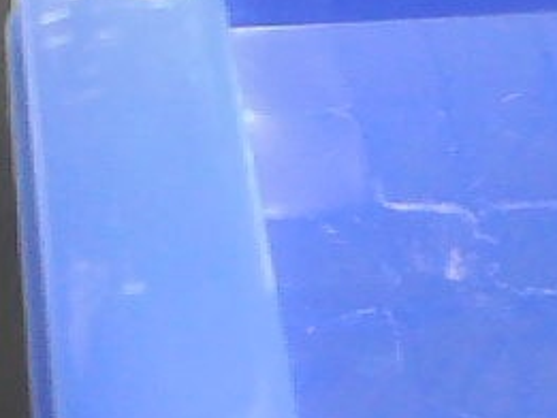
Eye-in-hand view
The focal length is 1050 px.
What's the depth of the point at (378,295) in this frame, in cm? About 29.2 centimeters from the camera.
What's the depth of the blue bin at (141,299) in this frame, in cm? About 10.1 centimeters from the camera.
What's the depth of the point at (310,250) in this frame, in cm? About 29.5 centimeters from the camera.
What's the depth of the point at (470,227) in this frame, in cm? About 30.1 centimeters from the camera.
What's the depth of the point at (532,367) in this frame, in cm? About 28.8 centimeters from the camera.
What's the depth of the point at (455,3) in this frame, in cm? About 32.5 centimeters from the camera.
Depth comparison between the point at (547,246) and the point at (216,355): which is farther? The point at (547,246).
